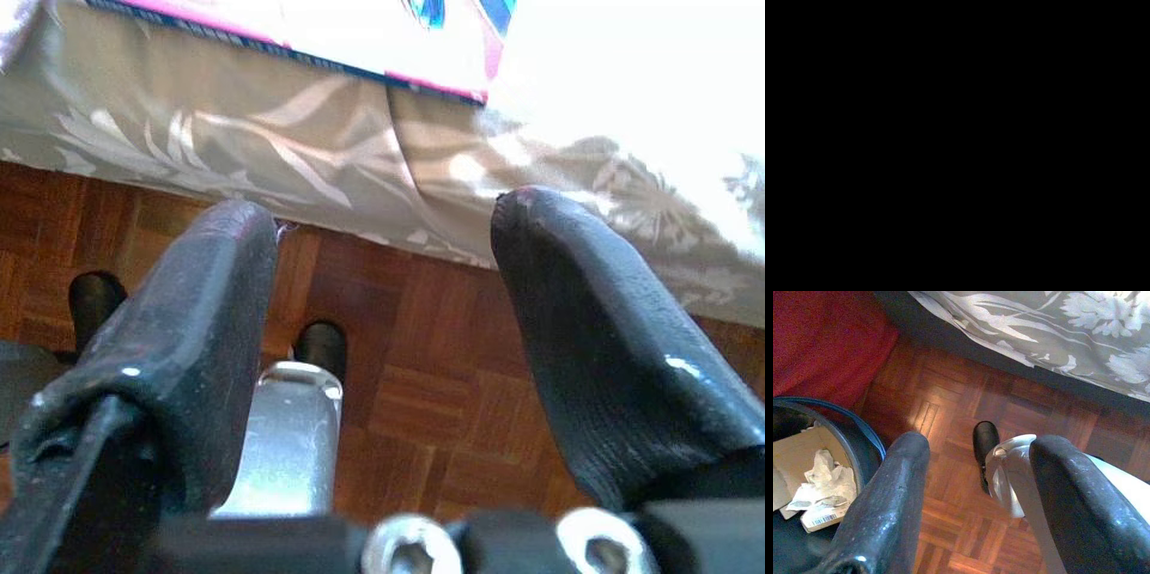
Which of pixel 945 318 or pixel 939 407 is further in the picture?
pixel 939 407

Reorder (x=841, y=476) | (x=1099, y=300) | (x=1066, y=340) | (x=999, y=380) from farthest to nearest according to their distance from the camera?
(x=999, y=380) > (x=841, y=476) > (x=1066, y=340) > (x=1099, y=300)

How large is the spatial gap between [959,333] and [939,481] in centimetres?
39.3

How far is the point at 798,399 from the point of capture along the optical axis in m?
0.41

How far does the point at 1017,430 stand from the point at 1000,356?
0.22 m

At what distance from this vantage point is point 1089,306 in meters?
0.28

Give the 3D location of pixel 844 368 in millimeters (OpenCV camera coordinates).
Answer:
(-248, -136, 499)

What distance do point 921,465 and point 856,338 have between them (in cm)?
49.8

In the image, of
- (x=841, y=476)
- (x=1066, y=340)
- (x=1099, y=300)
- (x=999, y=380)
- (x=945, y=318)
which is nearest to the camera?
(x=1099, y=300)

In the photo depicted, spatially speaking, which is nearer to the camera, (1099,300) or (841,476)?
(1099,300)

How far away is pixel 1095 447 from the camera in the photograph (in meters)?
0.65

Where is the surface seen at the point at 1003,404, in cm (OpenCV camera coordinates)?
(11.4, -7.6, 65.4)

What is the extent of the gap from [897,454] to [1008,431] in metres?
0.60

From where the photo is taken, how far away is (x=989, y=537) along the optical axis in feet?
2.20

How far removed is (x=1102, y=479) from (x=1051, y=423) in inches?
24.52

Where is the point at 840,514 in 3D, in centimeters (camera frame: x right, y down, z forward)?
(-25.7, 17.4, 49.7)

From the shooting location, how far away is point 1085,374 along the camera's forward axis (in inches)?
17.10

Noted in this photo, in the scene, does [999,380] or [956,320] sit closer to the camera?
[956,320]

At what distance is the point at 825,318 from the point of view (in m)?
0.40

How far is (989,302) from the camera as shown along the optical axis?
0.33 metres

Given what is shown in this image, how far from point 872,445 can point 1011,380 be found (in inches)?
15.81

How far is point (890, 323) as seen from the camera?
56.5 centimetres

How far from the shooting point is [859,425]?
456 millimetres
